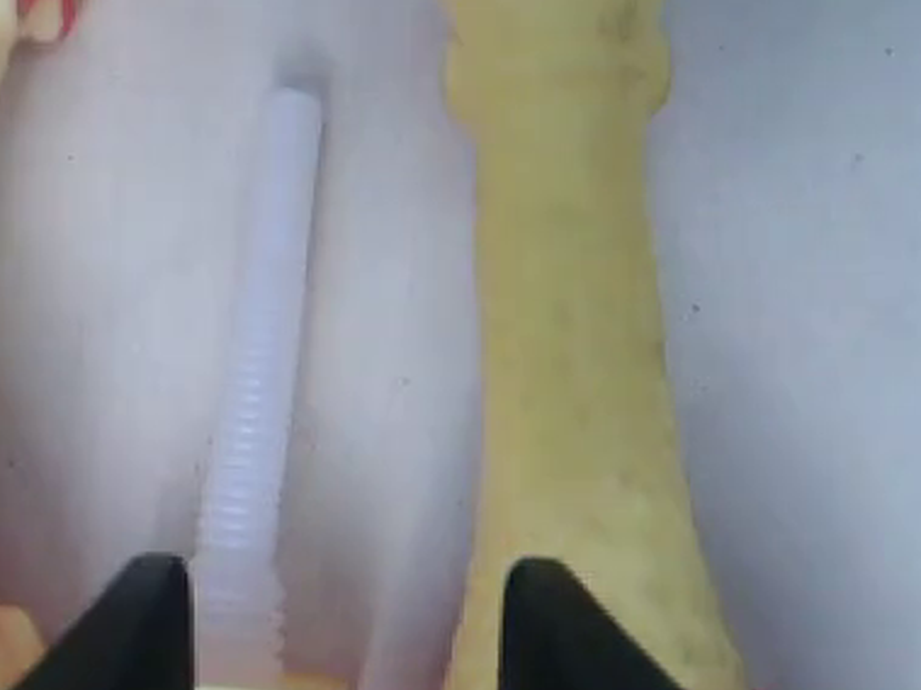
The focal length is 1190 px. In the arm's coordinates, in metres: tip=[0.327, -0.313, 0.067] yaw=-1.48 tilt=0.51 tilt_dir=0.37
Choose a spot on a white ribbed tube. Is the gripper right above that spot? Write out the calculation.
White ribbed tube: at (239, 601)
Going straight down, the gripper lands at: (419, 579)
Offset right in the image ≈ -0.030 m
Offset up in the image ≈ -0.004 m
Image right, in the arm's axes = (cos(yaw), sin(yaw)) = (cos(-1.48), sin(-1.48)) = (0.091, -0.996)
Image up, in the arm's axes = (-sin(yaw), cos(yaw)) = (0.996, 0.091)
Move = offset right × image right + offset up × image up = -0.030 × (0.091, -0.996) + (-0.004) × (0.996, 0.091) = (-0.007, 0.030) m
New position = tip + move = (0.327, -0.313) + (-0.007, 0.030) = (0.320, -0.283) m
Length of the move = √((-0.007)² + 0.030²) = 0.031 m
Lined up (within 0.02 m)? 0.031 ≥ 0.02, so no
